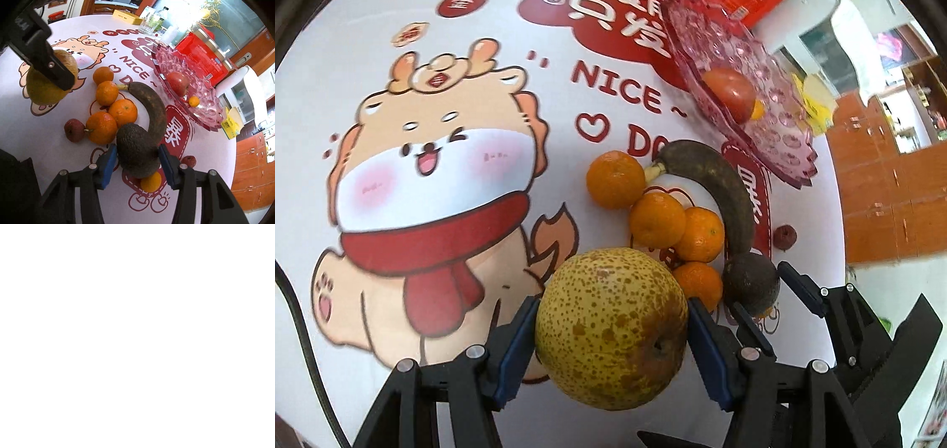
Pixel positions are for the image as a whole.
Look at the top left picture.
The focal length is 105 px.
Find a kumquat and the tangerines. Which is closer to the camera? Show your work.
Kumquat: at (194, 101), depth ≈ 26.6 cm
Tangerines: at (102, 127), depth ≈ 12.4 cm
Compare the depths: 12.4 < 26.6
Closer: tangerines
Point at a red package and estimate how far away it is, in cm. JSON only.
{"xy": [199, 57], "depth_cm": 35.9}
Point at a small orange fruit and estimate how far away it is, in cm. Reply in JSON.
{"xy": [151, 182], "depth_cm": 13.2}
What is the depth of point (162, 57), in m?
0.255
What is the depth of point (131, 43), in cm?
29.9
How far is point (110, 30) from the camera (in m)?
0.296
